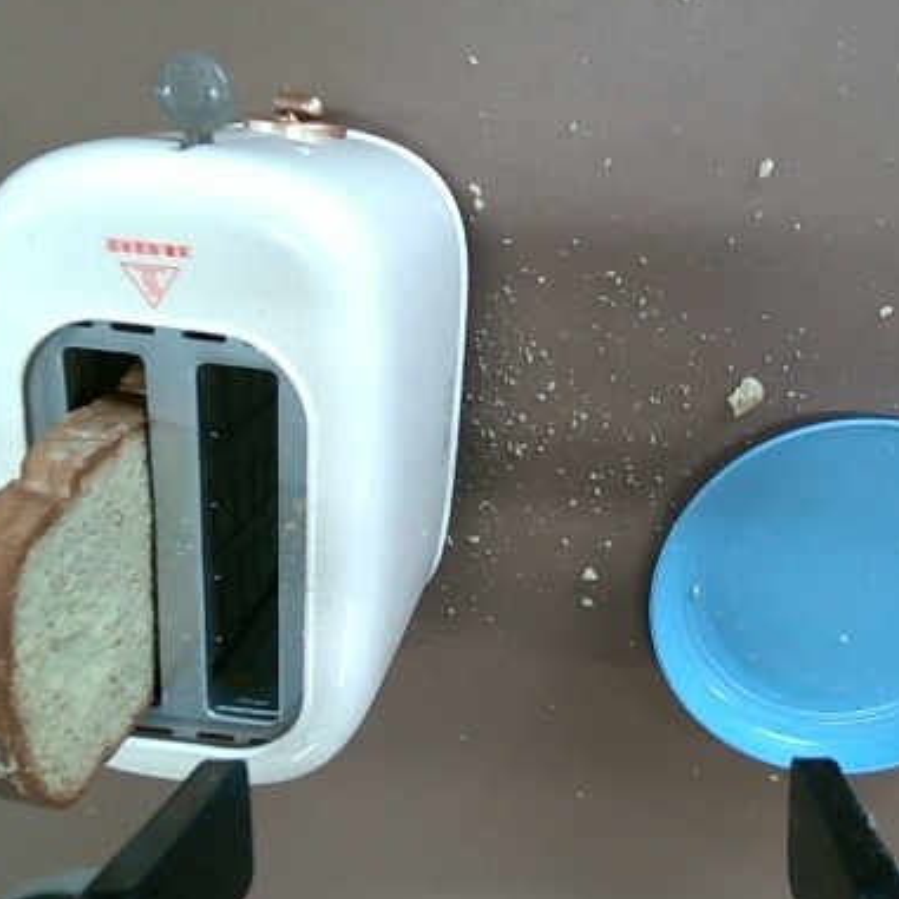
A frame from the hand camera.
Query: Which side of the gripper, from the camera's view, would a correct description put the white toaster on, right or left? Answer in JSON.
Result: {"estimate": "left"}
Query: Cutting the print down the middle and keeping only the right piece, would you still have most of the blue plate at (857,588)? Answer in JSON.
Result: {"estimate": "yes"}
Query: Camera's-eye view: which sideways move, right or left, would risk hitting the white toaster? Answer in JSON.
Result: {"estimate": "left"}
